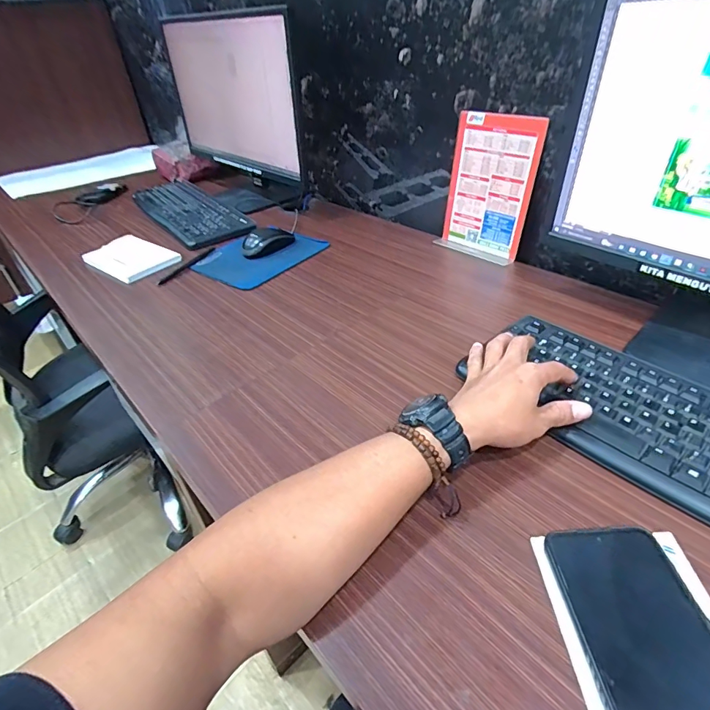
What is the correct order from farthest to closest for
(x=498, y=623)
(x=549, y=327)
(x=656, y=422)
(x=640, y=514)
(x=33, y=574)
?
(x=33, y=574)
(x=549, y=327)
(x=656, y=422)
(x=640, y=514)
(x=498, y=623)

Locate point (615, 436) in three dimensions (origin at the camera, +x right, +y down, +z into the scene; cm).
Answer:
(23.9, 7.5, 39.1)

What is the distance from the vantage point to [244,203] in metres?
1.029

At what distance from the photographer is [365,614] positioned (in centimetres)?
30.3

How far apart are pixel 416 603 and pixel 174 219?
905 mm

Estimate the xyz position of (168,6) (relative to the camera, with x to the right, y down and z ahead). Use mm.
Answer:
(-555, -1037, 1266)

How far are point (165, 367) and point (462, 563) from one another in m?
0.402

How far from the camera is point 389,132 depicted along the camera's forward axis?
835mm

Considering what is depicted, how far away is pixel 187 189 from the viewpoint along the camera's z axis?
1.073 m

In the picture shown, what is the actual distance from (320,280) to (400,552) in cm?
46.7

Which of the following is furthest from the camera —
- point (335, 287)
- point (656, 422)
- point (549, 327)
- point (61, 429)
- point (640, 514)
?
point (61, 429)

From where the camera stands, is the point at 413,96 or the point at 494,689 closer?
the point at 494,689

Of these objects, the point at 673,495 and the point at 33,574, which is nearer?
the point at 673,495

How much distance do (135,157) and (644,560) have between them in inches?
70.61

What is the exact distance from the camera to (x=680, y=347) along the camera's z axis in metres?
0.490

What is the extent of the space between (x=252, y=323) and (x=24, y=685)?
17.85 inches

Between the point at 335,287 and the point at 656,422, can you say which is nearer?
the point at 656,422

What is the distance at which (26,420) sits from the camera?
0.833 m

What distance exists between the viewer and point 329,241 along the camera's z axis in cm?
81.2

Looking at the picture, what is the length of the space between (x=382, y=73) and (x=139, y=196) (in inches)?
28.22

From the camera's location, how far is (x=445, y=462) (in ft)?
1.107

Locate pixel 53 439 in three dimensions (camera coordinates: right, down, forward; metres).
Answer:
(-0.621, 0.174, 0.876)

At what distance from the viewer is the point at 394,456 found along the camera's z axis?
326mm
